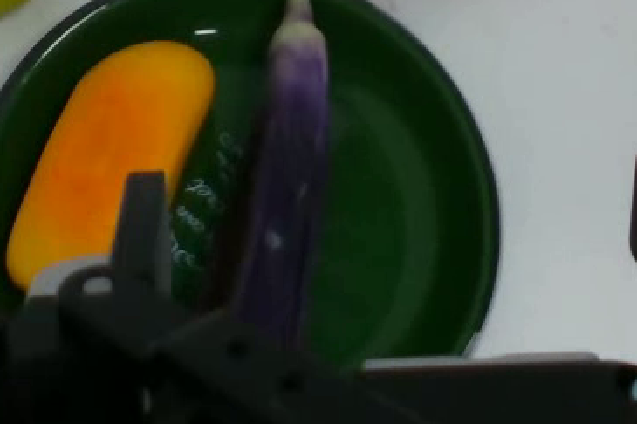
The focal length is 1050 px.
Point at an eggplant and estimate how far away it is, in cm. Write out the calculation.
Position in the image: (283, 206)
Opposite edges: (253, 160), (328, 172)
Size in the image = sqrt((328 - 253)^2 + (172 - 160)^2) = 76 px
Physical size: about 3.2 cm
Distance = focal length * physical size / size in the image = 1050 * 3.2 / 76 = 44.2 cm
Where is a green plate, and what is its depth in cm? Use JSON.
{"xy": [404, 285], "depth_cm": 45.1}
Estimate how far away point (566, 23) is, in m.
0.503
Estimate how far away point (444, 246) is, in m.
0.450
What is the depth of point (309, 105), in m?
0.442
